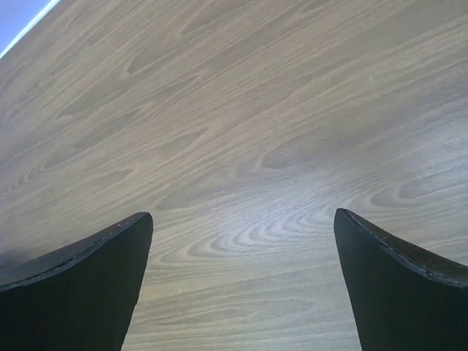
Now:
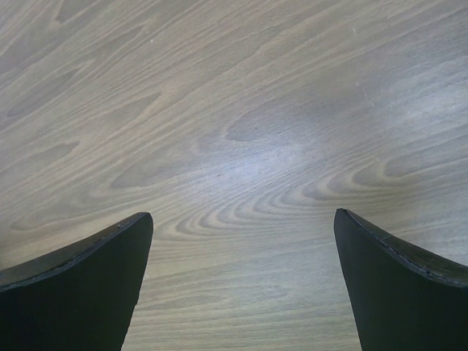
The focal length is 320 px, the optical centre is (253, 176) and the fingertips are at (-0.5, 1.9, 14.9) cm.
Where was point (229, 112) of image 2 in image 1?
[264, 144]
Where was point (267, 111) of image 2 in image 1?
[297, 143]
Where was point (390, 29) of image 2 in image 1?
[401, 78]
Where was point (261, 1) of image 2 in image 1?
[295, 57]
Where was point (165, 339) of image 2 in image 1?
out of view
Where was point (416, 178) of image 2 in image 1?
[427, 200]
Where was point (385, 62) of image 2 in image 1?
[397, 103]
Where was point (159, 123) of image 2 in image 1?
[203, 153]
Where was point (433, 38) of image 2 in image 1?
[437, 84]
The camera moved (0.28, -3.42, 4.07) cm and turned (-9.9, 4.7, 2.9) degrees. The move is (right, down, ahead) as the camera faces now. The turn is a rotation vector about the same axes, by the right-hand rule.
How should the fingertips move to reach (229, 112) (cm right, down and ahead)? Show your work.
Same point in image 1: (264, 144)
Lens distortion: small
Corrected for the turn = (264, 144) rotated by (9.9, -4.7, -2.9) degrees = (234, 87)
Parallax in y = 87 - 112 = -25 px
Pixels from centre = 87 - 176 = -89 px
Depth = (focal length · move down - pixels from centre · move ahead) / parallax = (320 · (-3.42) - (-89) · 4.07) / (-25) = (-1094.4 - (-362.23)) / (-25) = -732.17 / (-25) = 29.3 cm
Right of the camera = (x - centre x) · depth / focal length = (229 - 253) · 29.3 / 320 = -2.2 cm
Down from the camera = (y - centre y) · depth / focal length = (112 - 176) · 29.3 / 320 = -5.9 cm
From the fingertips = (right, down, depth) - fingertips = (-2.2, -5.9, 29.3) - (-0.5, 1.9, 14.9) = (-1.7, -7.8, 14.4) cm
Is that point where the fingertips would close? no
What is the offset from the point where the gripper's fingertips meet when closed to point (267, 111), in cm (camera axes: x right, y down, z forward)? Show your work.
Same point in image 1: (297, 143)
Lens distortion: small
Corrected for the turn = (297, 143) rotated by (9.9, -4.7, -2.9) degrees = (268, 84)
Parallax in y = 84 - 111 = -27 px
Pixels from centre = 84 - 176 = -92 px
Depth = (focal length · move down - pixels from centre · move ahead) / parallax = (320 · (-3.42) - (-92) · 4.07) / (-27) = (-1094.4 - (-374.44)) / (-27) = -719.96 / (-27) = 26.7 cm
Right of the camera = (x - centre x) · depth / focal length = (267 - 253) · 26.7 / 320 = 1.2 cm
Down from the camera = (y - centre y) · depth / focal length = (111 - 176) · 26.7 / 320 = -5.4 cm
From the fingertips = (right, down, depth) - fingertips = (1.2, -5.4, 26.7) - (-0.5, 1.9, 14.9) = (1.7, -7.3, 11.8) cm
Is that point where the fingertips would close? no
